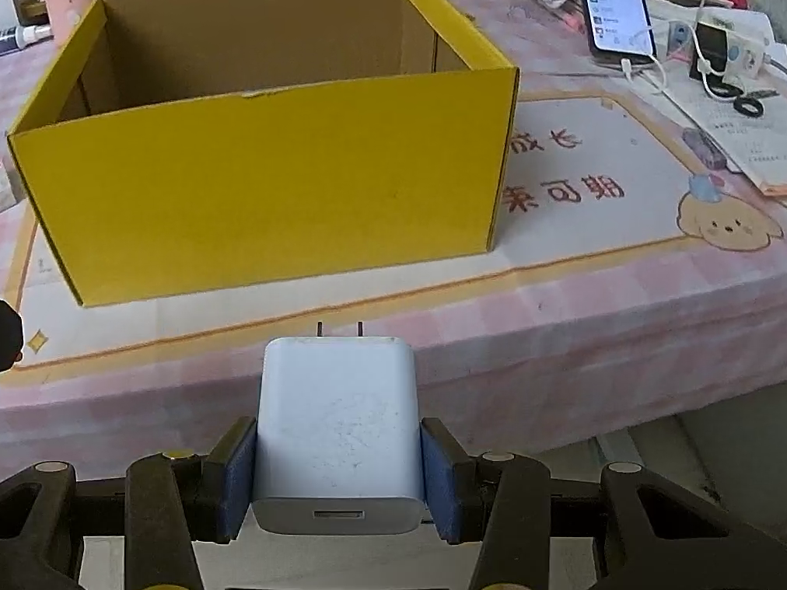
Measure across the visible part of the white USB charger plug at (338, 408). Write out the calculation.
True span ~ 4.9 cm
Endpoints: (338, 336), (338, 535)
Apparent span = 535 - 336 = 199 px
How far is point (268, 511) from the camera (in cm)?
12.1
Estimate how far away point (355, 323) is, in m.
0.308
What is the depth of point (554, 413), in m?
0.374
